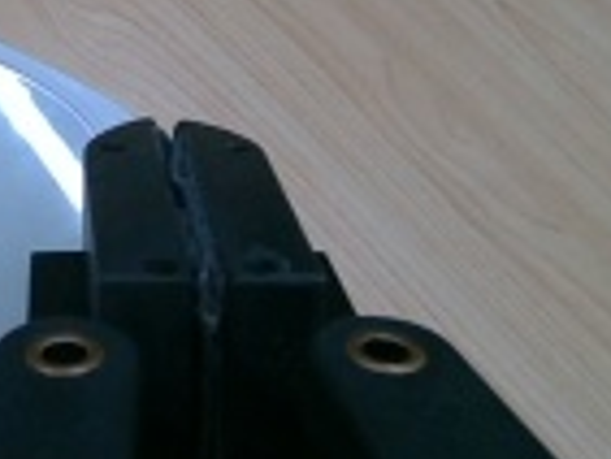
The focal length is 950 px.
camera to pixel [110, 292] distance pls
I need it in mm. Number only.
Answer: 79
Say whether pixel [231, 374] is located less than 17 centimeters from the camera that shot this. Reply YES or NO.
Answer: YES
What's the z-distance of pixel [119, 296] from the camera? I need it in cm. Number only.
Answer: 8
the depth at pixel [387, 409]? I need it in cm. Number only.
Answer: 7
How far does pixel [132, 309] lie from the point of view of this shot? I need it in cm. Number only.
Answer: 8
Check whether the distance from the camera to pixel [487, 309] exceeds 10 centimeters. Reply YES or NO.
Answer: YES
